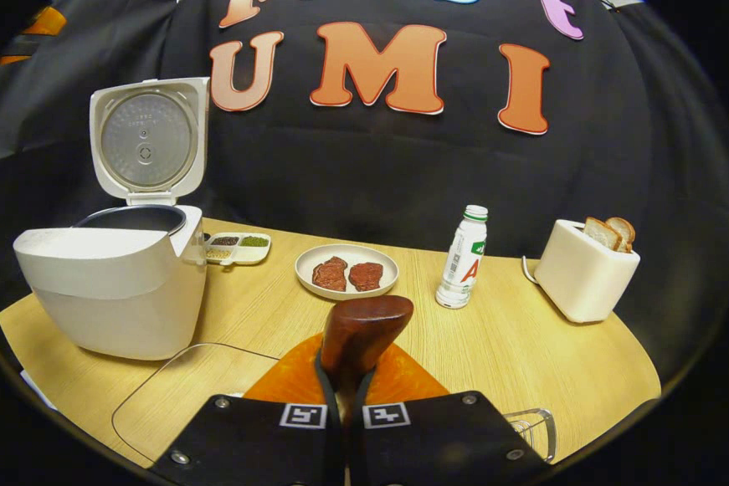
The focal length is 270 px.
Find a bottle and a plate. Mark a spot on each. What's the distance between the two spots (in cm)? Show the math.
Bottle: at (468, 243), depth: about 37.7 cm
Plate: at (356, 254), depth: about 59.9 cm
Offset in the image plane: about 16.8 cm
Depth offset = 59.9 - 37.7 = 22.2 cm
Distance = sqrt(offset in the image plane^2 + depth offset^2) = sqrt(16.8^2 + 22.2^2) = 27.8 cm
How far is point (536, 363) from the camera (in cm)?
23.7
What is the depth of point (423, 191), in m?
0.723
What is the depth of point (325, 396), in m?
0.078
